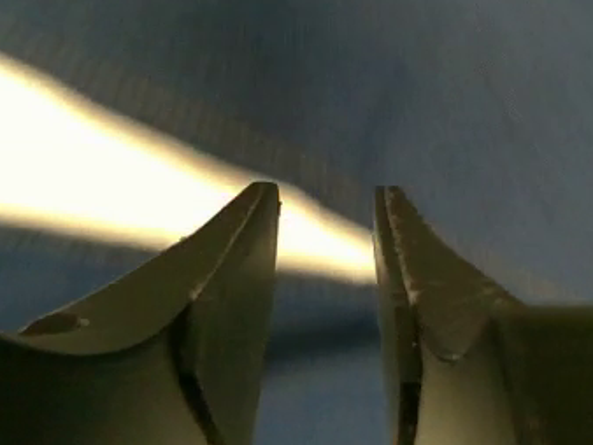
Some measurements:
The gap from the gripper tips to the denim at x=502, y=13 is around 9 cm.
